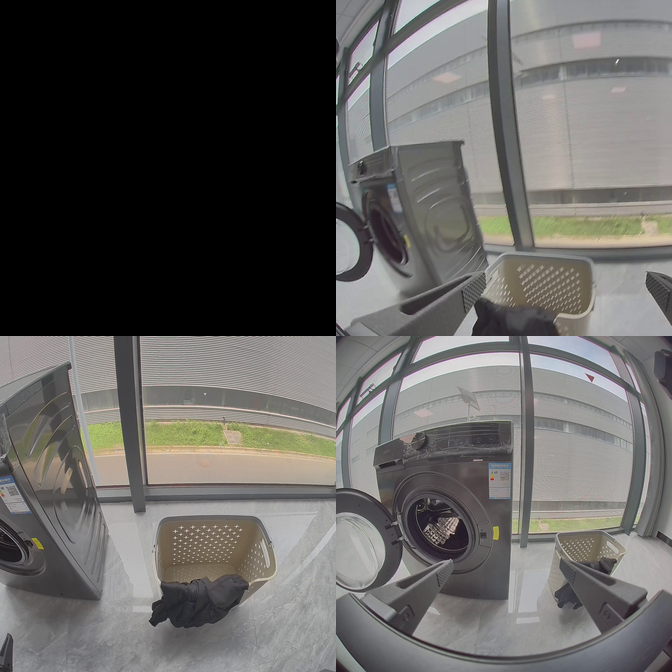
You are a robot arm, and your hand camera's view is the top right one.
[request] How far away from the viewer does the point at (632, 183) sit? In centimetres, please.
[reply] Approximately 77 cm
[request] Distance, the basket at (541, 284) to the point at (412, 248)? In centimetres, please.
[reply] Approximately 55 cm
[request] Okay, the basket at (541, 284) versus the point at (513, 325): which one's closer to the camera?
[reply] The point at (513, 325)
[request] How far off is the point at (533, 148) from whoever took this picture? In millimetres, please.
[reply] Approximately 1024 mm
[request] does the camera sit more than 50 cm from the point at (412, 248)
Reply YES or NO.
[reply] YES
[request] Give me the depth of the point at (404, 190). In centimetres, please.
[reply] Approximately 62 cm
